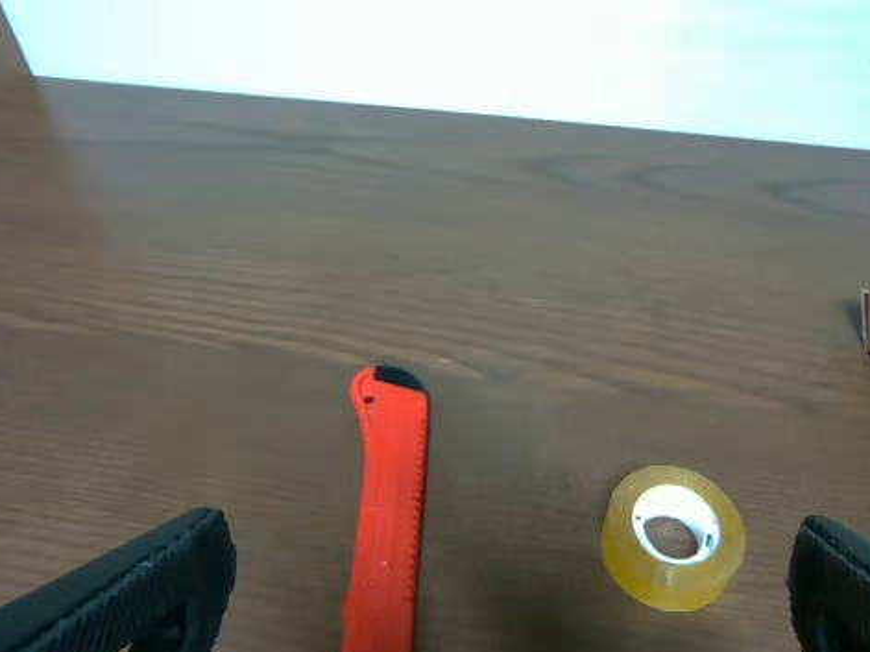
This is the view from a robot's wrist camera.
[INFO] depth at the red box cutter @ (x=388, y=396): 282 mm.
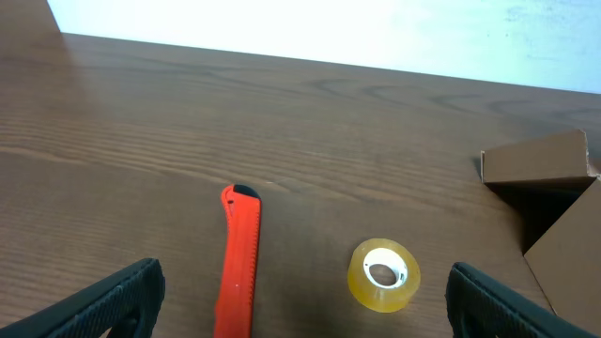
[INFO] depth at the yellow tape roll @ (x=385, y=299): 223 mm.
